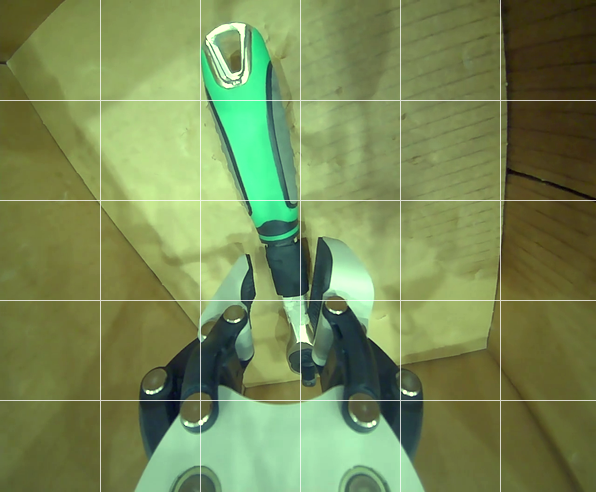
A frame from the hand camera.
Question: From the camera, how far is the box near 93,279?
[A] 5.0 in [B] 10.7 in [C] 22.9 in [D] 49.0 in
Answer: A

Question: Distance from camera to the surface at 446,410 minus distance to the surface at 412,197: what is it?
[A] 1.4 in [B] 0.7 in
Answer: A

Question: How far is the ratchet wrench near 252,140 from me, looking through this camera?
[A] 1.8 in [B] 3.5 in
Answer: B

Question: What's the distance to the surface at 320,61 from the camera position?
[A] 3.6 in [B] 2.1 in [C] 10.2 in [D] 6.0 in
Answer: A

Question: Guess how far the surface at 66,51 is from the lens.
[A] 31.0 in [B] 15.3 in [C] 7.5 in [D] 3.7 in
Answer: D

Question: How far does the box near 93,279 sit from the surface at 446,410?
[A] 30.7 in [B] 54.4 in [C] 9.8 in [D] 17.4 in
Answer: C

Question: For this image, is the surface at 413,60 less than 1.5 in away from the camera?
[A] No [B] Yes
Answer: A

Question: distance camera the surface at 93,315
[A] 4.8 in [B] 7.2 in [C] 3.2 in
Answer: A

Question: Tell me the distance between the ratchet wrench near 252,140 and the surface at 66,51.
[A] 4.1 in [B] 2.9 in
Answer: A

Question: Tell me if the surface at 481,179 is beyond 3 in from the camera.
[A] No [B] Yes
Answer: B

